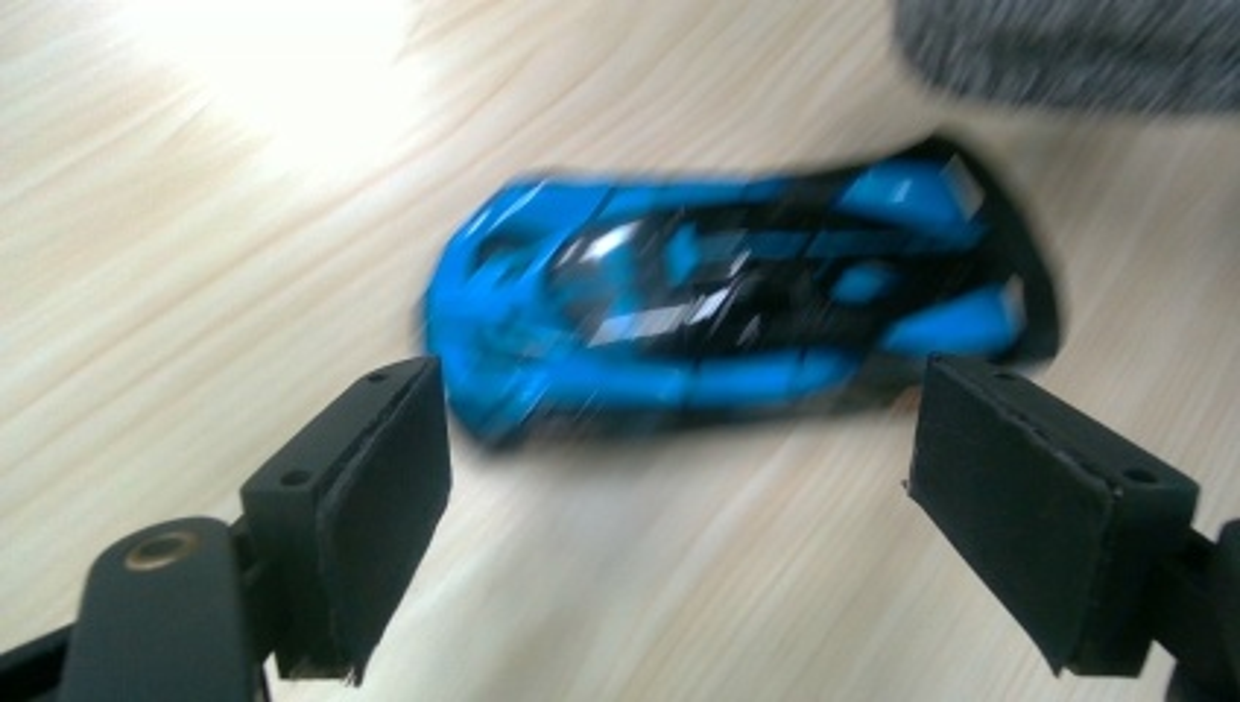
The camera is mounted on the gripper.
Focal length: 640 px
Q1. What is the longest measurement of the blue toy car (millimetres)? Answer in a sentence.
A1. Taking its longest dimension, the blue toy car measures about 148 mm.

